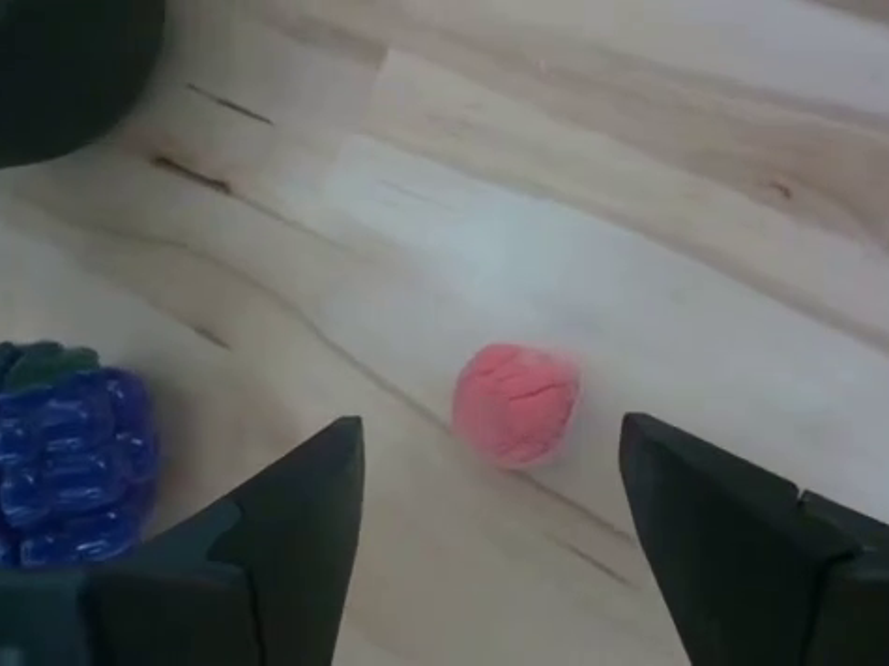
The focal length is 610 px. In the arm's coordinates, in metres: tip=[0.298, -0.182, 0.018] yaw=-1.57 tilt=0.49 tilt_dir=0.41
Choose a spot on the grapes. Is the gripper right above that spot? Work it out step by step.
Grapes: at (25, 451)
Where the gripper would land: (504, 430)
Gap right in the image ≈ -0.090 m
Gap up in the image ≈ -0.004 m
Image right, in the arm's axes = (cos(yaw), sin(yaw)) = (cos(-1.57), sin(-1.57)) = (0.001, -1.000)
Image up, in the arm's axes = (-sin(yaw), cos(yaw)) = (1.000, 0.001)
Move = gap right * image right + gap up * image up = -0.090 * (0.001, -1.000) + (-0.004) * (1.000, 0.001) = (-0.004, 0.090) m
Target = tip + move = (0.298, -0.182) + (-0.004, 0.090) = (0.294, -0.092) m
Length of the move = sqrt((-0.004)^2 + 0.090^2) = 0.090 m
Lined up (within 0.02 m)? 0.090 >= 0.02, so no
